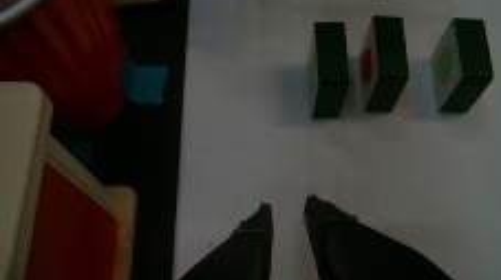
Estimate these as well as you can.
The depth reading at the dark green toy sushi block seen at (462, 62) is 21.8 centimeters.
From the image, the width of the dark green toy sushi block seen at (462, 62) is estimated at 3.9 centimeters.
